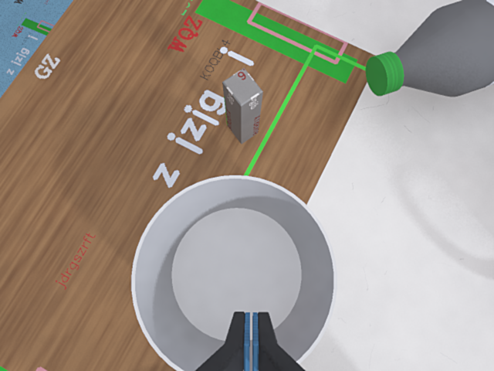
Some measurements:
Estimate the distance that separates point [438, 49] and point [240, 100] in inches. 5.8 inches
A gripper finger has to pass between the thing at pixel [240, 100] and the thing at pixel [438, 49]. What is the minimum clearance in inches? 3.7 inches
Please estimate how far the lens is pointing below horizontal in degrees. 77°
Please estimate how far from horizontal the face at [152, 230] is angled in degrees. 88°
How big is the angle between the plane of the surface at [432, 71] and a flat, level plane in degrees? 55°
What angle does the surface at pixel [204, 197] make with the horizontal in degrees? 86°
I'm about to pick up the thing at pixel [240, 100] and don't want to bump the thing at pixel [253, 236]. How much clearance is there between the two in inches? 1.8 inches
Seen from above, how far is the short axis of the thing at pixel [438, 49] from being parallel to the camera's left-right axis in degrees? 67°
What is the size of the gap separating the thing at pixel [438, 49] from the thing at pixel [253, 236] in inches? 4.5 inches
